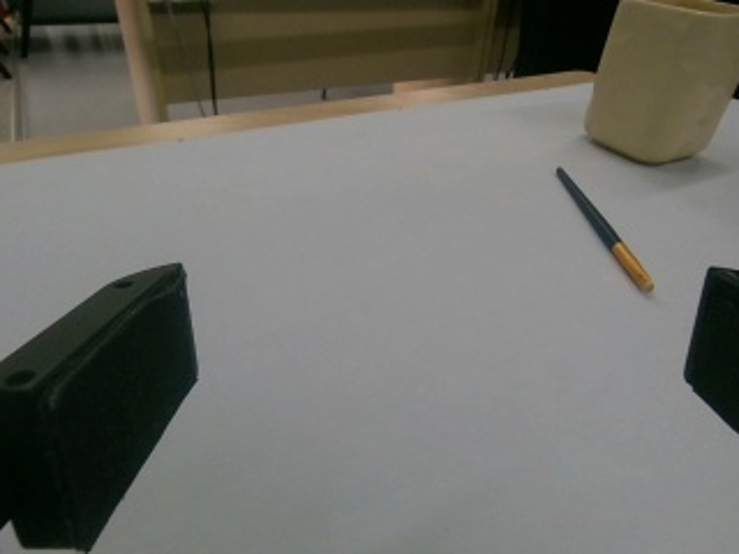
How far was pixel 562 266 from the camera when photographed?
0.887 feet

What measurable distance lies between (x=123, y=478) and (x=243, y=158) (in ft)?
1.025

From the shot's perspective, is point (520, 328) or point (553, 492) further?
point (520, 328)

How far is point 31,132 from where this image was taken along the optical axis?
2.049 m

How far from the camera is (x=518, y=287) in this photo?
253 mm

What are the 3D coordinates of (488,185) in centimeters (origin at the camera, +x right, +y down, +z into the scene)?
(8.3, -6.3, 34.4)

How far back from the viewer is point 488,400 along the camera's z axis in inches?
7.66

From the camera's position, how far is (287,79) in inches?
61.56

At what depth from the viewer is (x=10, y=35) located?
3063mm

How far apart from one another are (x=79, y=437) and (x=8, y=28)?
3.969m

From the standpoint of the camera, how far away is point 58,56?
2.972 metres

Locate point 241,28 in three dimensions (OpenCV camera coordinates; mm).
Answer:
(-363, -707, 1425)

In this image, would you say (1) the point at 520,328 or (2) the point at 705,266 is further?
(2) the point at 705,266

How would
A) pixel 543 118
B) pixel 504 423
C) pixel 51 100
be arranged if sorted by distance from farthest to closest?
pixel 51 100
pixel 543 118
pixel 504 423

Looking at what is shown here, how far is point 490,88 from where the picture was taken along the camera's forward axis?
60.4 cm

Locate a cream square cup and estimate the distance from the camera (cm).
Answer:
(675,77), 34.5 cm

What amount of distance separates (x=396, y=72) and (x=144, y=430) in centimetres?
179.7

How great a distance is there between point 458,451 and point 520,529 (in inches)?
1.26
